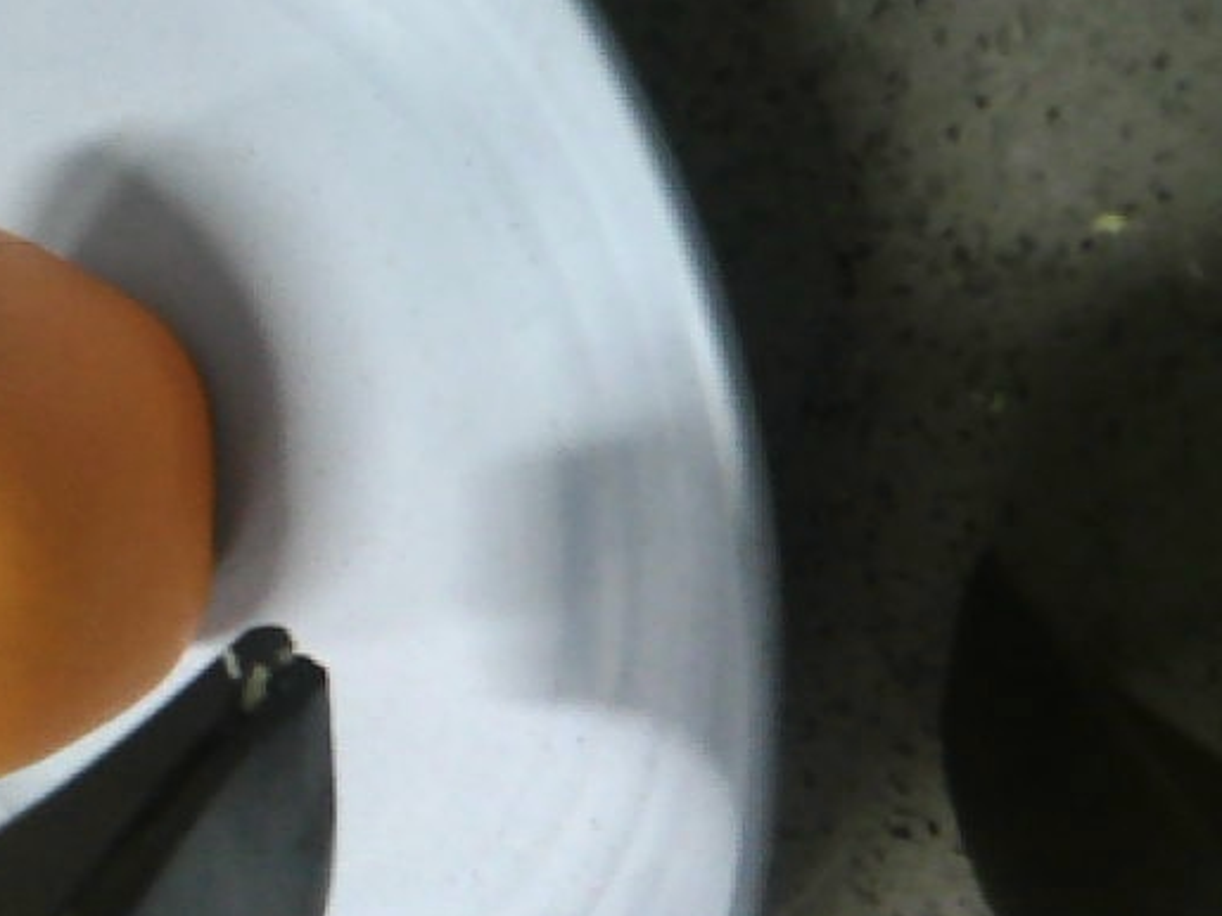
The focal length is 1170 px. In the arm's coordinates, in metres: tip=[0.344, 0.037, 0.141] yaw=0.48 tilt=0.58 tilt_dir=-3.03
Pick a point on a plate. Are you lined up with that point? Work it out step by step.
Plate: pixel (300, 86)
Where the gripper would land: (691, 666)
Error right in the image ≈ -0.058 m
Error up in the image ≈ 0.065 m
Image right, in the arm's axes = (cos(yaw), sin(yaw)) = (cos(0.48), sin(0.48)) = (0.887, 0.462)
Image up, in the arm's axes = (-sin(yaw), cos(yaw)) = (-0.462, 0.887)
Move = error right · image right + error up · image up = -0.058 · (0.887, 0.462) + 0.065 · (-0.462, 0.887) = (-0.081, 0.031) m
Target = tip + move = (0.344, 0.037) + (-0.081, 0.031) = (0.263, 0.068) m
Length of the move = √((-0.081)² + 0.031²) = 0.087 m
Lined up (within 0.02 m)? 0.087 ≥ 0.02, so no
